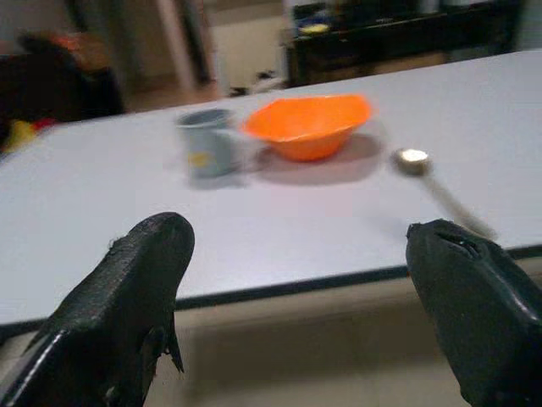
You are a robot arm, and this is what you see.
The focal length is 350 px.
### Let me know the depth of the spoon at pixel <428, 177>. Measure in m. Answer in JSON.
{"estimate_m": 0.415}

